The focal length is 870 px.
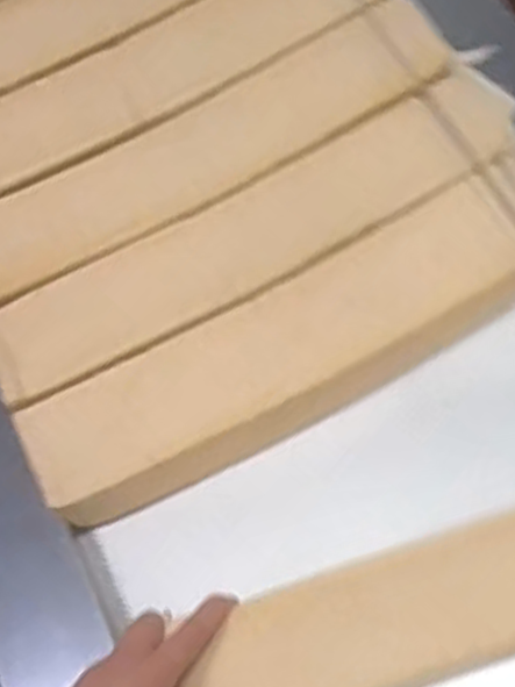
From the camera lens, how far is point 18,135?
68.6cm

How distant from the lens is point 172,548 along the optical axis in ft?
2.005

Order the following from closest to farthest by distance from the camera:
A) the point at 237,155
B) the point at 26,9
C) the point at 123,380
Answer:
the point at 123,380, the point at 237,155, the point at 26,9

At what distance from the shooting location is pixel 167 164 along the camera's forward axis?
25.56 inches

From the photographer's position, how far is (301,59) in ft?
2.241

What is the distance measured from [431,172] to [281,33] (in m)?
0.168

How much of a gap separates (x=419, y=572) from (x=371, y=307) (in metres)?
0.180

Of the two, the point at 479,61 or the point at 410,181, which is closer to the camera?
the point at 410,181

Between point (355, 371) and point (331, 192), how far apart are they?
130mm

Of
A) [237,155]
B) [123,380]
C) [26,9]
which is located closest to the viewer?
[123,380]

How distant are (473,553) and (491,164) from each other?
0.274m

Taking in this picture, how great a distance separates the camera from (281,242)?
610 millimetres

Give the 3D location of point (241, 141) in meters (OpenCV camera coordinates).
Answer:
(-0.010, -0.139, 0.650)

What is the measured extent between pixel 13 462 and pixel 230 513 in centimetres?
15.7

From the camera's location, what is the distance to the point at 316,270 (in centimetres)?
59.9

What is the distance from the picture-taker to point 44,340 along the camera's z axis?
60.5 cm

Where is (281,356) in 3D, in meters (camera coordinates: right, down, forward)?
(0.016, 0.010, 0.573)

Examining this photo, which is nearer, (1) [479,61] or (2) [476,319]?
(2) [476,319]

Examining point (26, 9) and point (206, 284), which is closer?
point (206, 284)

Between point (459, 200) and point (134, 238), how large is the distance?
0.735ft

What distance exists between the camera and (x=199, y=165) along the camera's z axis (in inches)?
25.38

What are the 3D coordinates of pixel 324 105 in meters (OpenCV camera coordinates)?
(0.050, -0.166, 0.658)

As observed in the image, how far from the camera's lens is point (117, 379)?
585 millimetres
